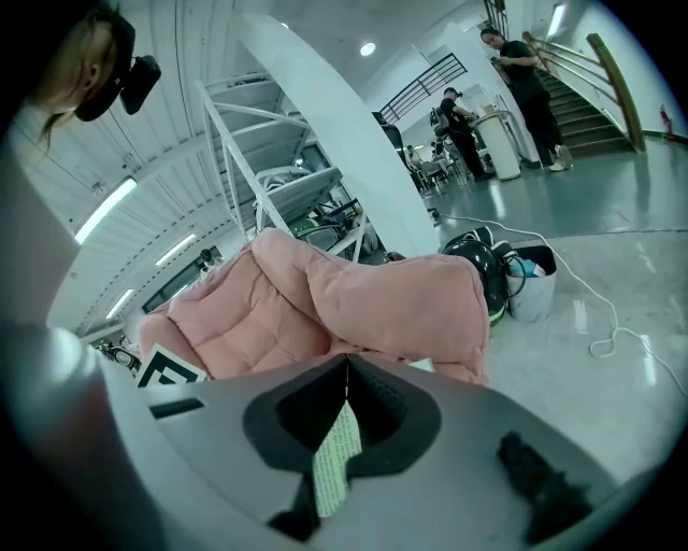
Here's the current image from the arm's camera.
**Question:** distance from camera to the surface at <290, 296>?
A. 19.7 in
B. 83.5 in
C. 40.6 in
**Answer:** A

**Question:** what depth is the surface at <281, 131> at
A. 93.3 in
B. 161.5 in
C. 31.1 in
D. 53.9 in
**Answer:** C

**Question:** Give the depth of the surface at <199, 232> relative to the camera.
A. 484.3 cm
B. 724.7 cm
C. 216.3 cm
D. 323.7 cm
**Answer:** D

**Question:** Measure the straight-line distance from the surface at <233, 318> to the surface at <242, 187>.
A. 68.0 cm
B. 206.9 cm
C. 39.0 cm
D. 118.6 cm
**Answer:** D

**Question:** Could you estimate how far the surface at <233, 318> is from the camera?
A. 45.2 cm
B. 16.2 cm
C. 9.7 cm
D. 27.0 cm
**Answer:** A

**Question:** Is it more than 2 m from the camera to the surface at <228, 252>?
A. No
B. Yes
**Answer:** B

